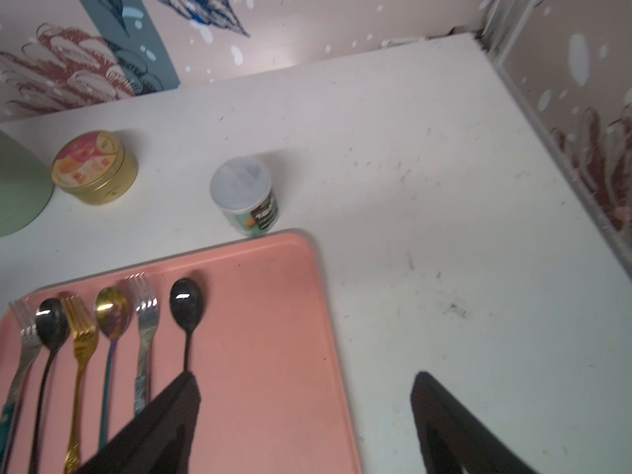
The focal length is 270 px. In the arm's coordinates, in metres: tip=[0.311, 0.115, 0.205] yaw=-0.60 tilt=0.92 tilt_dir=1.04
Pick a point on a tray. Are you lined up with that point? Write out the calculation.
Tray: at (275, 417)
Spot straight below the gripper: (321, 377)
Error right in the picture ≈ -0.046 m
Error up in the picture ≈ -0.033 m
Picture right, in the arm's axes = (cos(yaw), sin(yaw)) = (cos(-0.60), sin(-0.60)) = (0.825, -0.565)
Picture up, in the arm's axes = (-sin(yaw), cos(yaw)) = (0.565, 0.825)
Move = error right · picture right + error up · picture up = -0.046 · (0.825, -0.565) + (-0.033) · (0.565, 0.825) = (-0.057, -0.001) m
Goal = tip + move = (0.311, 0.115) + (-0.057, -0.001) = (0.254, 0.114) m
Distance to move = √((-0.057)² + (-0.001)²) = 0.057 m
Lined up (within 0.02 m)? 0.057 ≥ 0.02, so no
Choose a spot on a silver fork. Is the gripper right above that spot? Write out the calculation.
Silver fork: at (143, 298)
Spot straight below the gripper: (321, 377)
Error right in the picture ≈ -0.214 m
Error up in the picture ≈ 0.077 m
Picture right, in the arm's axes = (cos(yaw), sin(yaw)) = (cos(-0.60), sin(-0.60)) = (0.825, -0.565)
Picture up, in the arm's axes = (-sin(yaw), cos(yaw)) = (0.565, 0.825)
Move = error right · picture right + error up · picture up = -0.214 · (0.825, -0.565) + 0.077 · (0.565, 0.825) = (-0.133, 0.184) m
Goal = tip + move = (0.311, 0.115) + (-0.133, 0.184) = (0.178, 0.299) m
Distance to move = √((-0.133)² + 0.184²) = 0.227 m
Lined up (within 0.02 m)? 0.227 ≥ 0.02, so no
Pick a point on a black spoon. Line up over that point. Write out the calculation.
Black spoon: at (185, 297)
Spot straight below the gripper: (321, 377)
Error right in the picture ≈ -0.151 m
Error up in the picture ≈ 0.074 m
Picture right, in the arm's axes = (cos(yaw), sin(yaw)) = (cos(-0.60), sin(-0.60)) = (0.825, -0.565)
Picture up, in the arm's axes = (-sin(yaw), cos(yaw)) = (0.565, 0.825)
Move = error right · picture right + error up · picture up = -0.151 · (0.825, -0.565) + 0.074 · (0.565, 0.825) = (-0.083, 0.146) m
Goal = tip + move = (0.311, 0.115) + (-0.083, 0.146) = (0.228, 0.261) m
Distance to move = √((-0.083)² + 0.146²) = 0.168 m
Lined up before the move (within 0.02 m)? 0.168 ≥ 0.02, so no
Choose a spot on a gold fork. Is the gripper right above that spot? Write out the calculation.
Gold fork: at (83, 326)
Spot straight below the gripper: (321, 377)
Error right in the picture ≈ -0.276 m
Error up in the picture ≈ 0.046 m
Picture right, in the arm's axes = (cos(yaw), sin(yaw)) = (cos(-0.60), sin(-0.60)) = (0.825, -0.565)
Picture up, in the arm's axes = (-sin(yaw), cos(yaw)) = (0.565, 0.825)
Move = error right · picture right + error up · picture up = -0.276 · (0.825, -0.565) + 0.046 · (0.565, 0.825) = (-0.202, 0.194) m
Goal = tip + move = (0.311, 0.115) + (-0.202, 0.194) = (0.109, 0.309) m
Distance to move = √((-0.202)² + 0.194²) = 0.280 m
Lined up (within 0.02 m)? 0.280 ≥ 0.02, so no
